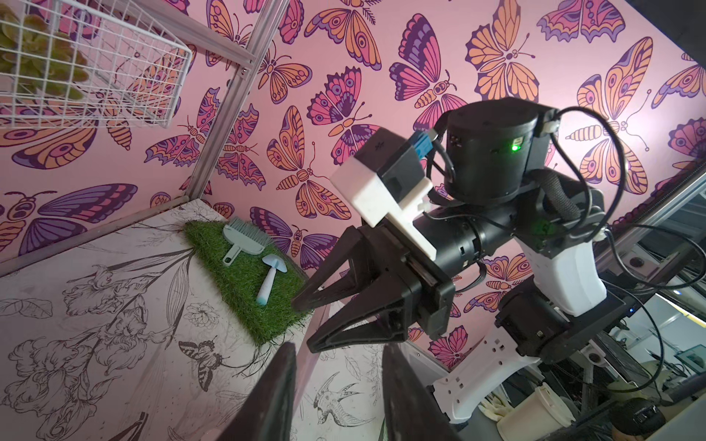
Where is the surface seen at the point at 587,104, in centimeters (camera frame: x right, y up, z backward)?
(57.0, 24.3, -57.4)

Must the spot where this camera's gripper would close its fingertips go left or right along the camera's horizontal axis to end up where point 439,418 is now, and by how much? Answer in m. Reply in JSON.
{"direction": "right", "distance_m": 0.025}

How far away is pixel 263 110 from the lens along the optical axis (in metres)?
0.678

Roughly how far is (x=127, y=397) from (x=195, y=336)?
0.118m

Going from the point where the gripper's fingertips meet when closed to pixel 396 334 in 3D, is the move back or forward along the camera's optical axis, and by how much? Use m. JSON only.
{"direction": "forward", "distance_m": 0.102}

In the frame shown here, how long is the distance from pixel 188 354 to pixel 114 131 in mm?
381

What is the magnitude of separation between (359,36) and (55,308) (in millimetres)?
746

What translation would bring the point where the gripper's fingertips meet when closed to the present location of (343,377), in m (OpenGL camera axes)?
(0.004, -0.298, -0.474)

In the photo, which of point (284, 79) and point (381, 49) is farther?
point (284, 79)

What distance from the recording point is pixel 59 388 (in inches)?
12.15

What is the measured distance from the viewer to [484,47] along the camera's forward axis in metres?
0.572

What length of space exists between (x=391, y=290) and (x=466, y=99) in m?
0.606

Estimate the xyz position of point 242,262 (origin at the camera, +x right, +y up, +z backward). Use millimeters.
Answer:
(-248, -107, -620)

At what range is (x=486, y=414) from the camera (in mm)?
772

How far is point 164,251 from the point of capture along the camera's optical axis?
542 mm

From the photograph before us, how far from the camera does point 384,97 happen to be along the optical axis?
2.068 ft

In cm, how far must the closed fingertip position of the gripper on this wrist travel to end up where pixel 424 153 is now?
11.8

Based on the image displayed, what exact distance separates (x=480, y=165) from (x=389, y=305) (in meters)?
0.117

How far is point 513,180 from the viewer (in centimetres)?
18.8

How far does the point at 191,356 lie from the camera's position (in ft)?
1.382

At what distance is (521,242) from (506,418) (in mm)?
785

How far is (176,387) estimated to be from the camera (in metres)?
0.379

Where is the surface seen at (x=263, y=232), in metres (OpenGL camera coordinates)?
(-0.238, -0.044, -0.753)

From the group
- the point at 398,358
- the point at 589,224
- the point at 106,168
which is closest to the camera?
the point at 398,358

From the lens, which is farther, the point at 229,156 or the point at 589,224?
the point at 229,156

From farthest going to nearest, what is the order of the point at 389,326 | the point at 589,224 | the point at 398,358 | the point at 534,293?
the point at 534,293, the point at 589,224, the point at 389,326, the point at 398,358

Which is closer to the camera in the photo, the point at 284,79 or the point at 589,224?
the point at 589,224
